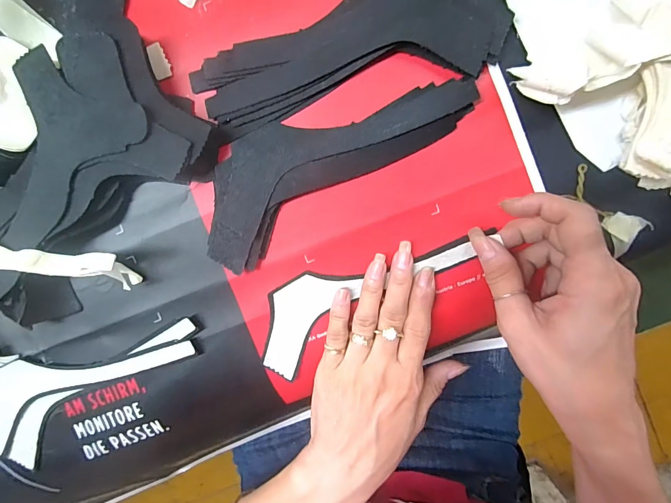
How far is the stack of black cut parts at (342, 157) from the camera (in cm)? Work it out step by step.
Edges: (211, 258), (471, 80)
Real size: about 21.7 cm
Size in pixels = sqrt((471 - 211)^2 + (258 - 80)^2) = 315 px
Focal length: about 360 px
Depth = focal length * real size / size in pixels = 360 * 21.7 / 315 = 24.8 cm
